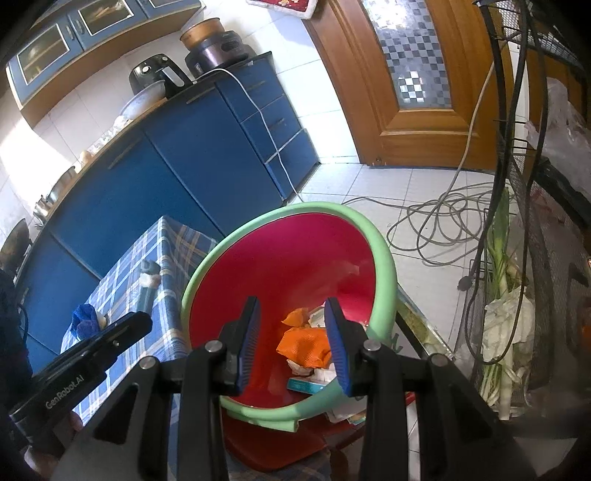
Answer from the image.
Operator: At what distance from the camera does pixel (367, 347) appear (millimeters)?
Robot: I'd estimate 75 mm.
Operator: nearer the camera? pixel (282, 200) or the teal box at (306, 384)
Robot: Pretty sure it's the teal box at (306, 384).
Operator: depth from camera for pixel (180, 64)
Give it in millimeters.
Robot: 828 mm.
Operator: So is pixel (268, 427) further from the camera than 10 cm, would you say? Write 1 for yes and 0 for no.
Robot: 1
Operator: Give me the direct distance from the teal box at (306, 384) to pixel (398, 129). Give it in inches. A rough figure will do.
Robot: Straight line: 42 in.
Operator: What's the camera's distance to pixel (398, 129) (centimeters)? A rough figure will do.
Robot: That's 88 cm.
